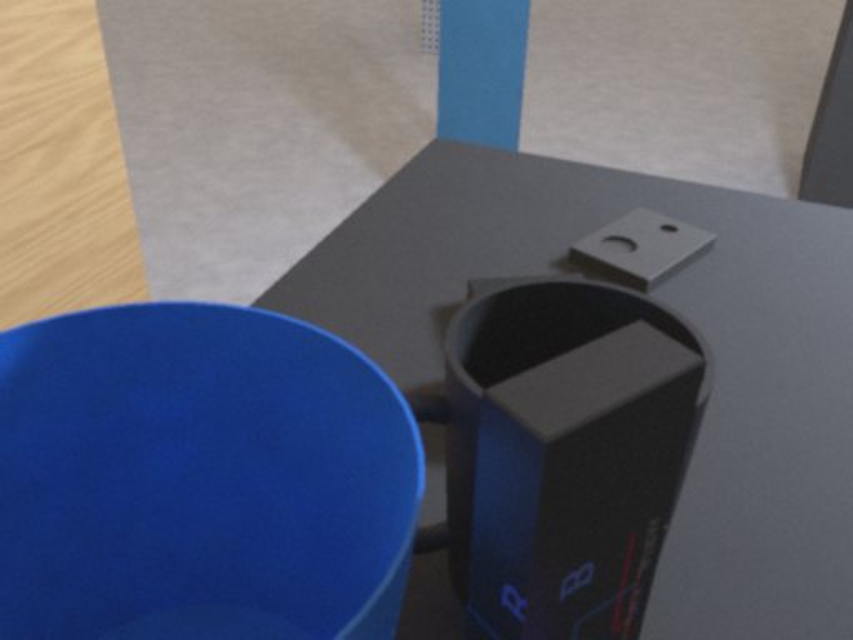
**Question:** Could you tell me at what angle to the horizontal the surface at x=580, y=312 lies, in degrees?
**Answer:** 89 deg

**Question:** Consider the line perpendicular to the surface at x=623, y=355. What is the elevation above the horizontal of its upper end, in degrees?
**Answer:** 90 deg

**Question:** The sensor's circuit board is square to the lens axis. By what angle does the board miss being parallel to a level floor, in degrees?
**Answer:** 56 deg

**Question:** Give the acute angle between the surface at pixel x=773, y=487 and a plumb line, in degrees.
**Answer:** 90 deg

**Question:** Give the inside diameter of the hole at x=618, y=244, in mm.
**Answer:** 24 millimeters

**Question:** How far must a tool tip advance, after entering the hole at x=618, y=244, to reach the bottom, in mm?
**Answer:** 3 millimeters

